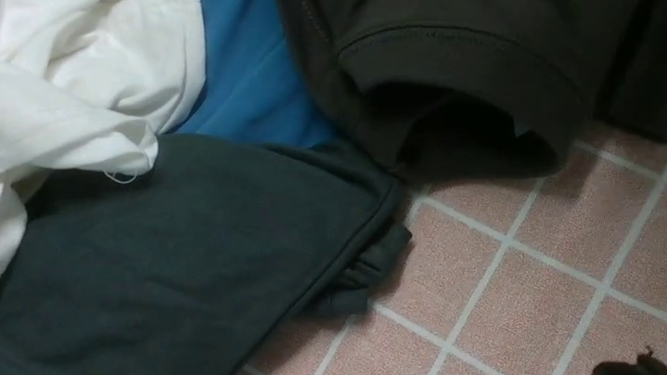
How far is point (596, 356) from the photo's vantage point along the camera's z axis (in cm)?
30.2

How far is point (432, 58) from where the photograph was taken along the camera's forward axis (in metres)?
0.317

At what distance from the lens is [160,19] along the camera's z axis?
398 mm

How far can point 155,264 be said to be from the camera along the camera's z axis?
32.5 centimetres

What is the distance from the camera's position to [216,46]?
0.394 m

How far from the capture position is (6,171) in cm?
33.7

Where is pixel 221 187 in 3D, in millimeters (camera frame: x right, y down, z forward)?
(-45, 0, 338)

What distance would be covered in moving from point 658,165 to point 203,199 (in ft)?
0.583

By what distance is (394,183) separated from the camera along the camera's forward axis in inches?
13.21

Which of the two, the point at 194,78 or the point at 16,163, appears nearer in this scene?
the point at 16,163

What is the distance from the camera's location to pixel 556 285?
31.6cm

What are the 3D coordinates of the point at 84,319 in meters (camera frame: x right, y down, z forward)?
(-0.094, 0.050, 0.319)

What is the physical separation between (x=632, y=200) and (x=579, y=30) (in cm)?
6.8

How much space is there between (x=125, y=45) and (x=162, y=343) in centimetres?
15.3

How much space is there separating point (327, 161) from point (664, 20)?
0.144 meters

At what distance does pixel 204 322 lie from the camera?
1.050ft

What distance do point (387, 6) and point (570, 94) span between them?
8.2 centimetres

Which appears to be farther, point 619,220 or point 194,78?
point 194,78

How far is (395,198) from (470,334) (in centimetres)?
6.1

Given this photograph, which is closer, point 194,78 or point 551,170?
point 551,170

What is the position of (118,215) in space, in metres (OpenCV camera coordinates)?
(-0.086, 0.011, 0.336)
